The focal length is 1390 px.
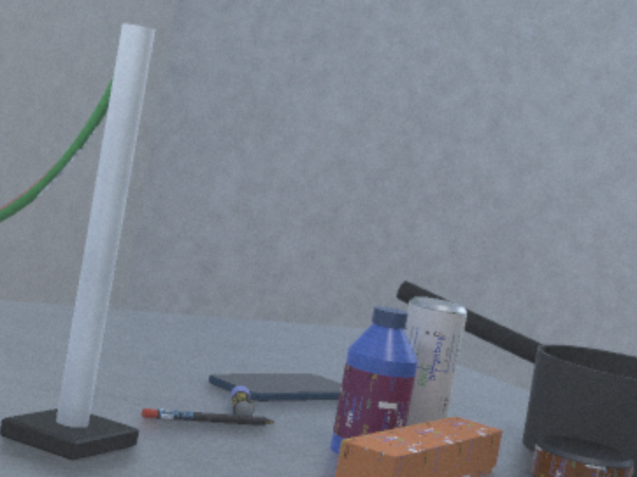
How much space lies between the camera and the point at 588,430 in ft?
4.259

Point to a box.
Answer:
(416, 458)

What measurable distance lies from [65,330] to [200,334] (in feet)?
0.647

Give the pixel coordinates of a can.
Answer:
(581, 469)

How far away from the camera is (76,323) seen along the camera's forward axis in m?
1.051

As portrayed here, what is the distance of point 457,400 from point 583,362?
163 millimetres

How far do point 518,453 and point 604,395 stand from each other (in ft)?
0.334

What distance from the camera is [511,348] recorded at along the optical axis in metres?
1.415

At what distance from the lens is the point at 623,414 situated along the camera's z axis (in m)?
1.287

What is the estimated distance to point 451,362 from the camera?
125.5 centimetres

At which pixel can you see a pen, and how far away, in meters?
(206, 416), 1.214 meters

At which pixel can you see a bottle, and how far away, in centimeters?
[376,379], 117.3 centimeters

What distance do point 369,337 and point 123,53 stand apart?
1.086ft

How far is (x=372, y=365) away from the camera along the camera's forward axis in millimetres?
1174

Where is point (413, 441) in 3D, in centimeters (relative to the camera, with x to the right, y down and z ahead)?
(7.6, 16.2, 111.8)

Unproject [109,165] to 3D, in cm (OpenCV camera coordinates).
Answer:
(-15.7, -5.5, 103.8)

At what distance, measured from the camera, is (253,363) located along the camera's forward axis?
1.538 meters

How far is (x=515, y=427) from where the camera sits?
1454 mm
